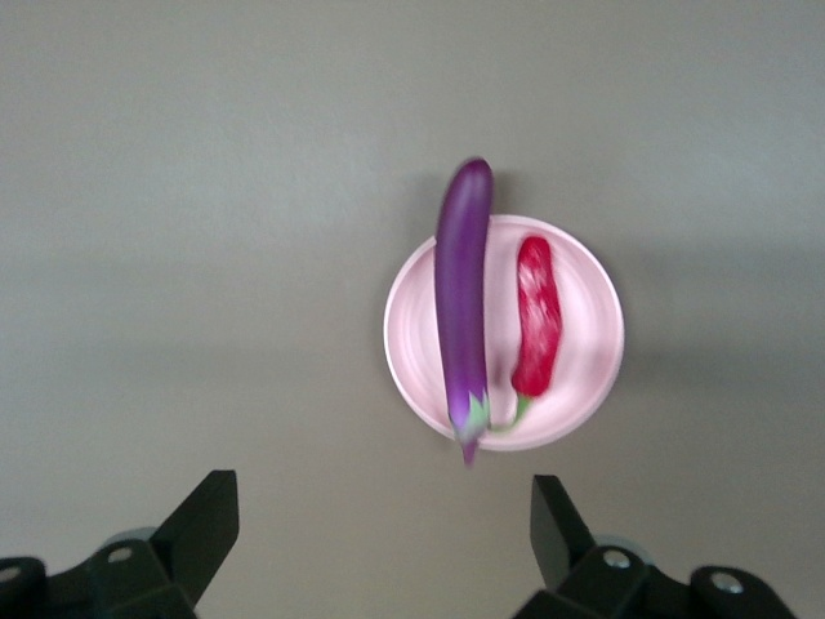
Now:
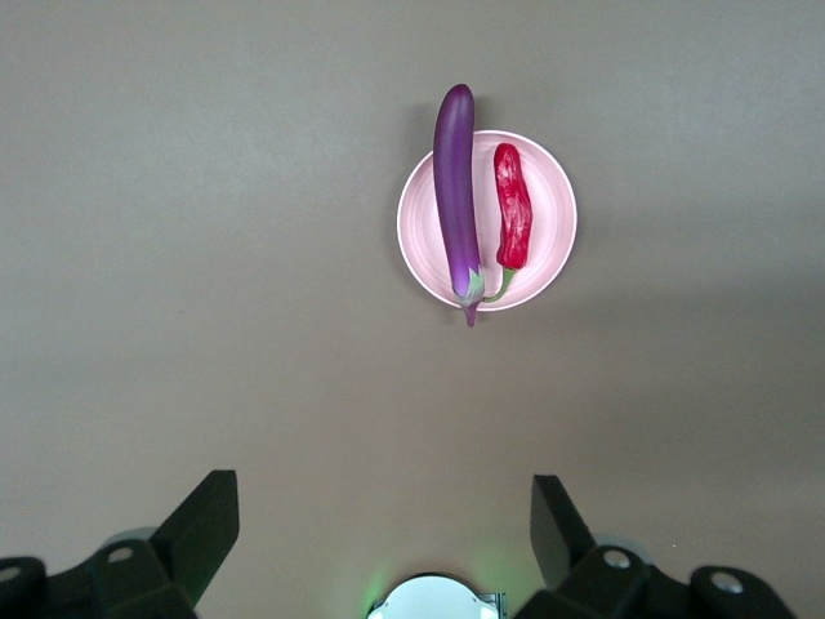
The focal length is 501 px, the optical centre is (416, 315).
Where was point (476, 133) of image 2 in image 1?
[495, 219]
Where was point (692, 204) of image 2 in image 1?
[785, 334]
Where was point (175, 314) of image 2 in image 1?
[113, 396]
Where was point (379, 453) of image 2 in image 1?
[341, 598]
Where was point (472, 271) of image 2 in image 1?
[474, 398]
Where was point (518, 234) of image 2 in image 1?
[541, 354]
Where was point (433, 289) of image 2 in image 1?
[424, 410]
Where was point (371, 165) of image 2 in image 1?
[361, 244]
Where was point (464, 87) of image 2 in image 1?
[481, 162]
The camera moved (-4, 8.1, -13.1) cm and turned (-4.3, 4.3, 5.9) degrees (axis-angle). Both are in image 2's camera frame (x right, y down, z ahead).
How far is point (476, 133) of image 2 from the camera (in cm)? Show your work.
Match in image 1: (495, 219)
Lens distortion: small
With the camera's turn undone = (495, 219) rotated by (4.3, -4.3, -5.9) degrees = (446, 175)
Parallax in y = 175 - 133 = 42 px
Pixels from centre = 175 - 315 = -140 px
Depth = (focal length * move down - pixels from centre * move ahead) / parallax = (501 * 8.1 - (-140) * (-13.1)) / 42 = (4058.1 - 1834) / 42 = 2224.1 / 42 = 53.0 cm
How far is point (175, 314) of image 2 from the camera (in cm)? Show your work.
Match in image 1: (113, 396)
Lens distortion: small
With the camera's turn undone = (113, 396) rotated by (4.3, -4.3, -5.9) degrees = (72, 395)
Parallax in x = 72 - 175 = -103 px
Pixels from centre = 72 - 416 = -344 px
Depth = (focal length * move right - pixels from centre * move ahead) / parallax = (501 * (-4) - (-344) * (-13.1)) / (-103) = (-2004 - 4506.4) / (-103) = -6510.4 / (-103) = 63.2 cm
